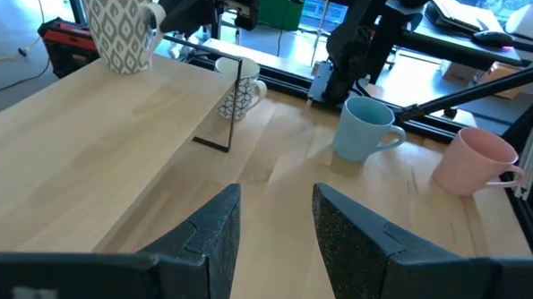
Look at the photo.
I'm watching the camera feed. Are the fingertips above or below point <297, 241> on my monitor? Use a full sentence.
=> The fingertips appear above point <297, 241> in the image.
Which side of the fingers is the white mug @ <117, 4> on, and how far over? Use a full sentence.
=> The left-right offset of the white mug @ <117, 4> with respect to the end effector is 162 mm to the left.
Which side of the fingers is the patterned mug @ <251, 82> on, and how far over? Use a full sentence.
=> The left-right offset of the patterned mug @ <251, 82> with respect to the end effector is 7 mm to the left.
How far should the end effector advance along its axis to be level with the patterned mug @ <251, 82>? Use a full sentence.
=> Looking down the gripper's axis, the fingertips are behind the patterned mug @ <251, 82> by 445 mm.
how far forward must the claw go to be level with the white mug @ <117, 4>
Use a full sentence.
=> To be level with the white mug @ <117, 4>, the gripper must still advance 270 mm.
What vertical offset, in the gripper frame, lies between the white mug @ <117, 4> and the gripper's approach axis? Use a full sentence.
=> Seen from the wrist camera, the white mug @ <117, 4> sits off the gripper axis vertically, at 93 mm up.
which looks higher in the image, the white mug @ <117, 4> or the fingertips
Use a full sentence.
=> The white mug @ <117, 4> is higher in the image.
